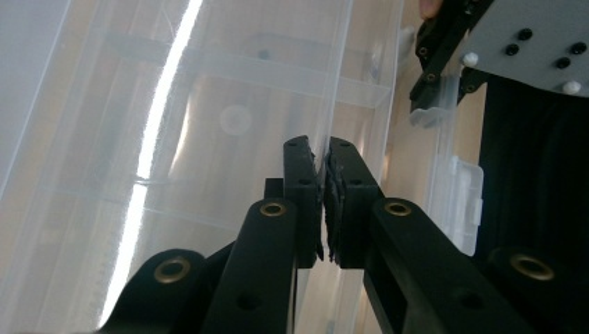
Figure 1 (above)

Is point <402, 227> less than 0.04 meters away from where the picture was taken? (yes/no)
no

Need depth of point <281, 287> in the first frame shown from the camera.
0.053 meters

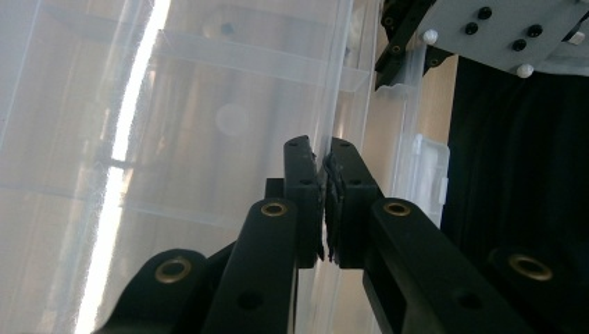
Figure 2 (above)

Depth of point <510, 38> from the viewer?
0.132 meters

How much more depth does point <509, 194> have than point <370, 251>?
0.202 meters

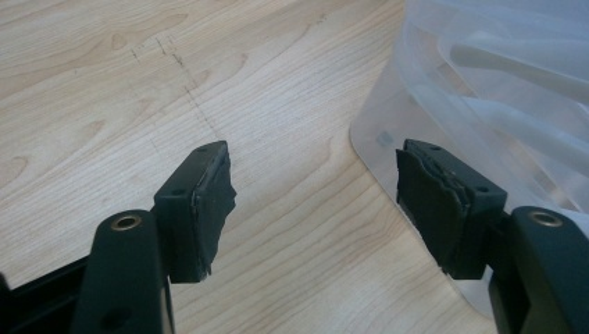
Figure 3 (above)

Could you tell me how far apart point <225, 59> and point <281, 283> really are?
0.171 meters

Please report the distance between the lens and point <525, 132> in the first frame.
0.319 meters

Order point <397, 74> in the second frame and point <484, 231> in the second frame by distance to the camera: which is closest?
point <397, 74> in the second frame

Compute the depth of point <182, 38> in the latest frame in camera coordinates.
0.238 meters

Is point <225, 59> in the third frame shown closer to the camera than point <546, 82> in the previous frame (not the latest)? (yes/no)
yes

